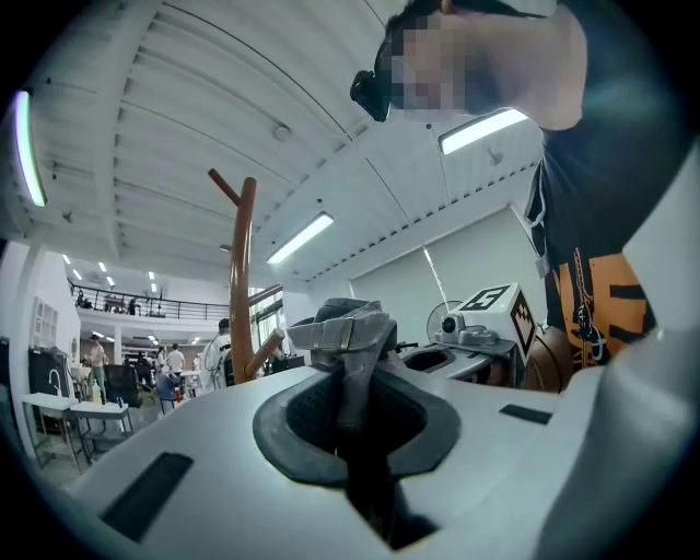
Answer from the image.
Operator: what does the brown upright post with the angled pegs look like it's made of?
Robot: It looks like it's made of wood.
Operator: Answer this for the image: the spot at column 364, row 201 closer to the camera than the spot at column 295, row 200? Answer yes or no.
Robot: No.
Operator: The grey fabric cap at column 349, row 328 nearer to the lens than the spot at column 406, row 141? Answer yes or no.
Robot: Yes.
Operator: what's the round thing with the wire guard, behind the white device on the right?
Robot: an electric fan
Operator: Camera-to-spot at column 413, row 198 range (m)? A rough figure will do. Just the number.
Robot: 2.2
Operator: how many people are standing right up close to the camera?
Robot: Just one person is close to the camera.
